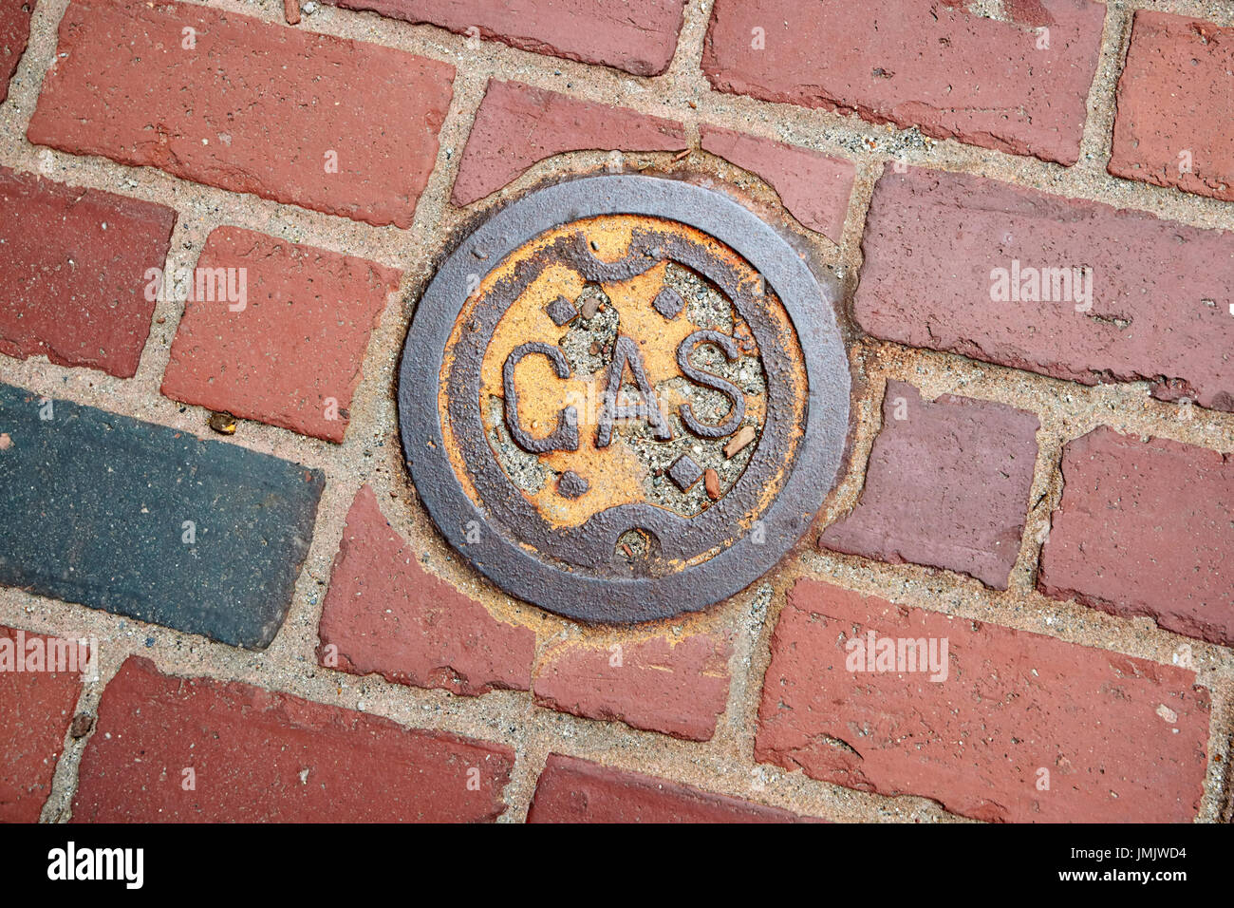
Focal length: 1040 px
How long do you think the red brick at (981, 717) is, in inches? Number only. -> 7.8
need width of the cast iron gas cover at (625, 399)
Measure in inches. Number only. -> 7.8
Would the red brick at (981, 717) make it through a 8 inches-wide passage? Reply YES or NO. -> YES
